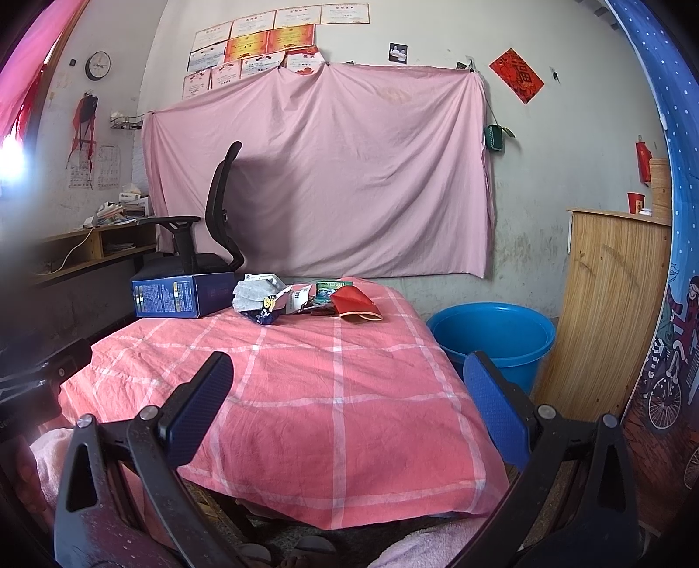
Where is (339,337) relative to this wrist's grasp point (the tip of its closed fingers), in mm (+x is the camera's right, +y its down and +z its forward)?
(-8, 40, 220)

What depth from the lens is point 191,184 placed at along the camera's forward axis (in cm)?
122.7

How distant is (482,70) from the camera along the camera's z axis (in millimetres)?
1059

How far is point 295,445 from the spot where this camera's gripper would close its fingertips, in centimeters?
10.8

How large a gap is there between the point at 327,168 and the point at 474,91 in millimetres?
920

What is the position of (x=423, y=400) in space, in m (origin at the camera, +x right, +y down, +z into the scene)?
(0.070, 0.109, 0.216)

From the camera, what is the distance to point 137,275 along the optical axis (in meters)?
0.783

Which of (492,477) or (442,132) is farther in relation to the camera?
(442,132)

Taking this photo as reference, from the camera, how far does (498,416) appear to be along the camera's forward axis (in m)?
0.072

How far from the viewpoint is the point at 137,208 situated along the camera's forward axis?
112.7 centimetres

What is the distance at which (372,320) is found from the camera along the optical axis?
0.387 metres

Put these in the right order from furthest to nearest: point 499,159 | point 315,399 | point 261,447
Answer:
point 499,159
point 315,399
point 261,447

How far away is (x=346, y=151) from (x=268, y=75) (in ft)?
2.079

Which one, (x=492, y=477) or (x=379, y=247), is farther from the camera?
(x=379, y=247)

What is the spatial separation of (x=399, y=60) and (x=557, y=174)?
116.9 centimetres

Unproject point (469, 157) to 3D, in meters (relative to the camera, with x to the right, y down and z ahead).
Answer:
(0.632, -0.612, 1.150)

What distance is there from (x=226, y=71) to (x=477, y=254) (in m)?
1.751

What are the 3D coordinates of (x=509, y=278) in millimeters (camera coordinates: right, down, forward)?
(961, 1, 1356)

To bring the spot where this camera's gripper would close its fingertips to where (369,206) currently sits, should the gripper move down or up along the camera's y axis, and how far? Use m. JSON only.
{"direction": "up", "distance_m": 0.380}

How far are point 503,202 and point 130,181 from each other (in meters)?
2.291

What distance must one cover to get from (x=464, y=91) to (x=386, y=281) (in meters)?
1.133

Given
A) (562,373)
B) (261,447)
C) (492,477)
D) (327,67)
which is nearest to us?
(492,477)

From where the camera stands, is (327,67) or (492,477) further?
(327,67)

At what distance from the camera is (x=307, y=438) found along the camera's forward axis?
18.0cm

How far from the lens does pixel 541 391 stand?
0.729m

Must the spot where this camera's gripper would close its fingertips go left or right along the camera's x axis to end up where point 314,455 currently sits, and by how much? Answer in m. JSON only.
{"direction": "left", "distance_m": 0.023}

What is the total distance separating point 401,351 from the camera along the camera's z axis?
30.7 centimetres
